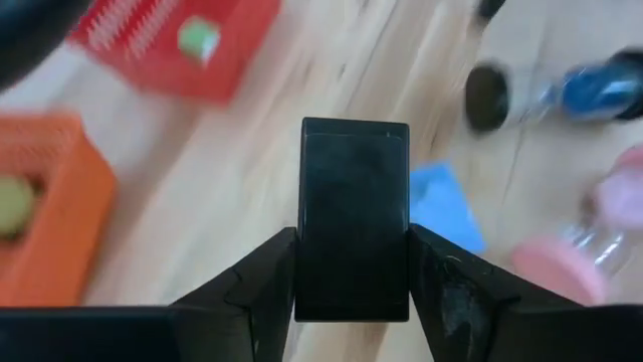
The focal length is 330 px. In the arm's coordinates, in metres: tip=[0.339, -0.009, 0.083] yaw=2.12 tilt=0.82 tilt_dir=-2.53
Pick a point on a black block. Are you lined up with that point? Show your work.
Black block: pixel (354, 217)
Spot straight below the gripper: (353, 240)
Gap right in the picture ≈ 0.000 m
Gap up in the picture ≈ 0.004 m
Picture right, in the arm's axes = (cos(yaw), sin(yaw)) = (cos(2.12), sin(2.12)) = (-0.522, 0.853)
Picture up, in the arm's axes = (-sin(yaw), cos(yaw)) = (-0.853, -0.522)
Move = gap right × picture right + gap up × picture up = 0.000 × (-0.522, 0.853) + 0.004 × (-0.853, -0.522) = (-0.003, -0.002) m
Goal = tip + move = (0.339, -0.009) + (-0.003, -0.002) = (0.336, -0.011) m
Distance to move = √((-0.003)² + (-0.002)²) = 0.004 m
Lined up (within 0.02 m)? 0.004 < 0.02, so yes
